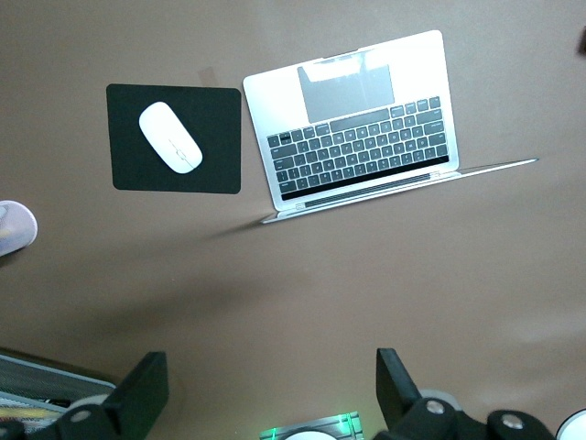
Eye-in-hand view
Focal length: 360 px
1. how far to the laptop at (354,126) from the fingertips
A: 3.9 in
B: 8.3 in
C: 17.7 in
C: 17.7 in
